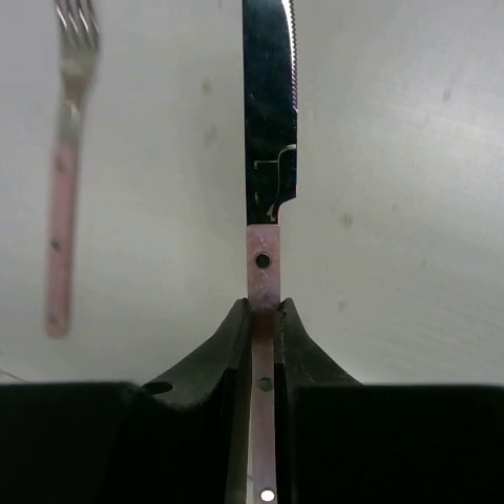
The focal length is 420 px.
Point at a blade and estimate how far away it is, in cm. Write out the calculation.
Pixel: (269, 20)
Edges: (244, 112), (296, 111)
Apparent span = sqrt((296 - 244)**2 + (112 - 111)**2) = 52 px
True span ~ 1.5 cm
Distance from the camera = focal length * true span / apparent span = 420 * 1.5 / 52 = 12.1 cm
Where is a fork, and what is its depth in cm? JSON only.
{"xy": [80, 34], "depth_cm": 25.4}
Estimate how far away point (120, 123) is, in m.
0.254
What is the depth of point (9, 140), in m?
0.267
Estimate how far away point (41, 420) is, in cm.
3.2
